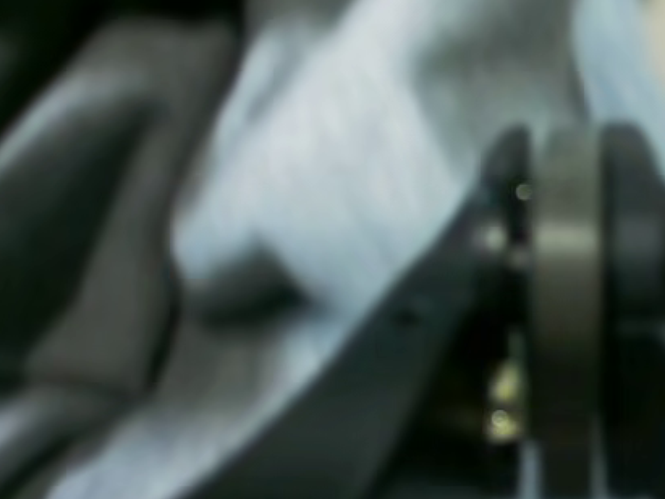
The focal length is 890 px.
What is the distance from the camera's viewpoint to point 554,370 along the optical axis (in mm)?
90

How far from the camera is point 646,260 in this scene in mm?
85

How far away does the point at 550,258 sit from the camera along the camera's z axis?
0.291 ft

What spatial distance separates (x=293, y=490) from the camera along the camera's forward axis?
0.217 feet
